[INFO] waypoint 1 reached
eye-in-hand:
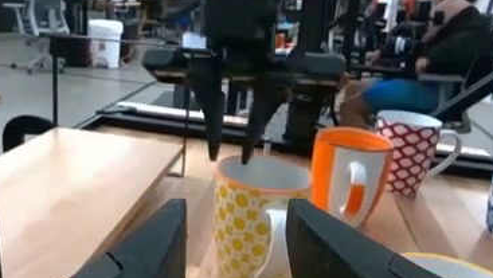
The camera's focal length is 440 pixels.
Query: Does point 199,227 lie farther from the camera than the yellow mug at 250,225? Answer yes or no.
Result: yes
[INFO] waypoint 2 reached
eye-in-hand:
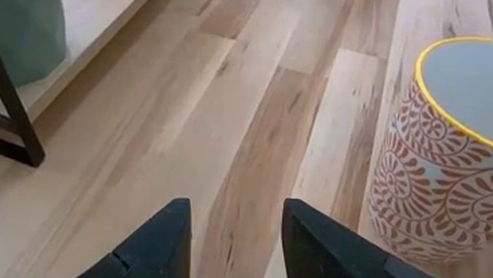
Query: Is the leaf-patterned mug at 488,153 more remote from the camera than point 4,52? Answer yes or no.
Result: no
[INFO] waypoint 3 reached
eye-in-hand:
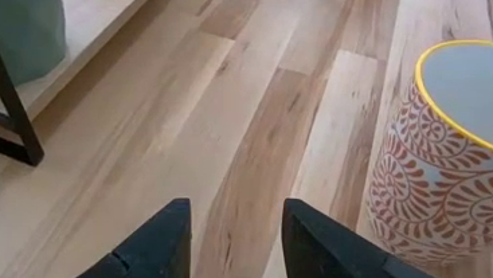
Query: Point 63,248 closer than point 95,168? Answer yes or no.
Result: yes
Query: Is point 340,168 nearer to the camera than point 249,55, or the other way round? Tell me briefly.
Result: The nearer one is point 340,168.
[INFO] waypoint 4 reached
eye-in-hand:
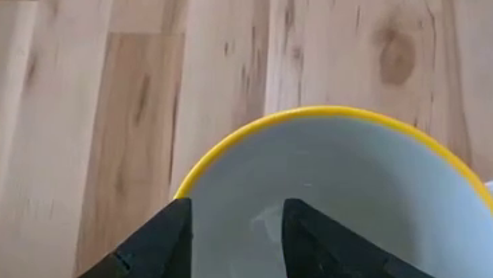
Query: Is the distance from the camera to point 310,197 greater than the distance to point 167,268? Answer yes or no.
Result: yes
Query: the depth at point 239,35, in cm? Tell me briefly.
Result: Looks like 23.4 cm.
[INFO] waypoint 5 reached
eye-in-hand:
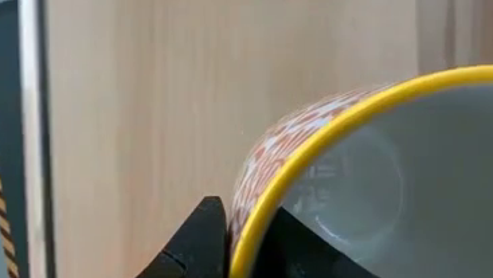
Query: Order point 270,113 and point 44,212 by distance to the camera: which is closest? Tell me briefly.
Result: That would be point 270,113.
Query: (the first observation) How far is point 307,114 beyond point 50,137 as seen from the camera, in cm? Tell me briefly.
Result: I'd say 18.4 cm.
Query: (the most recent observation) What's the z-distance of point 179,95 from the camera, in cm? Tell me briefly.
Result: 22.9 cm from the camera.
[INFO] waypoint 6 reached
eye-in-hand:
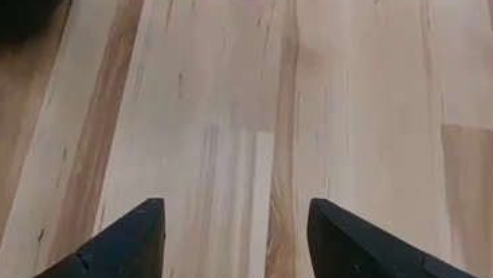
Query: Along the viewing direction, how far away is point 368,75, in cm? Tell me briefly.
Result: 26.8 cm, roughly.
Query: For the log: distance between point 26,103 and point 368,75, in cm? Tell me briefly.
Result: Just about 20.0 cm.
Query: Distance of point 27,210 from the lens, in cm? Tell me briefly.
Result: Roughly 21.3 cm from the viewpoint.
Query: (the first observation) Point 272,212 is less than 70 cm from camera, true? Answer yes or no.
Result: yes
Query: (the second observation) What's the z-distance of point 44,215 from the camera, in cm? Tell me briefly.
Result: About 25.1 cm from the camera.
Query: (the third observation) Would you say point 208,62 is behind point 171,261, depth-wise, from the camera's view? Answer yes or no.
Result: yes
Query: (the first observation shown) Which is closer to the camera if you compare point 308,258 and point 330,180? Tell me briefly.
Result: The nearer one is point 308,258.
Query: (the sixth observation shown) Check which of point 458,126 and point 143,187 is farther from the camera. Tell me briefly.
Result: Point 458,126 is the farther one.
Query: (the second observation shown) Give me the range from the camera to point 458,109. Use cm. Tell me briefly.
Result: The camera is 25.2 cm from point 458,109.
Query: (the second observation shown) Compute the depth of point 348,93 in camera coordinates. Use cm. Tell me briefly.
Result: Somewhere near 36.1 cm.
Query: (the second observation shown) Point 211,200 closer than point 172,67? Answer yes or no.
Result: yes
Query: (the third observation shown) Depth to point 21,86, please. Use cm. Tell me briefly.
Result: Roughly 25.9 cm from the viewpoint.
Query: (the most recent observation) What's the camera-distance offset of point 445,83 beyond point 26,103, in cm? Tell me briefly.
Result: Depth difference is 3.7 cm.
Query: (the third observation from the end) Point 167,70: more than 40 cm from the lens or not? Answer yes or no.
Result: no
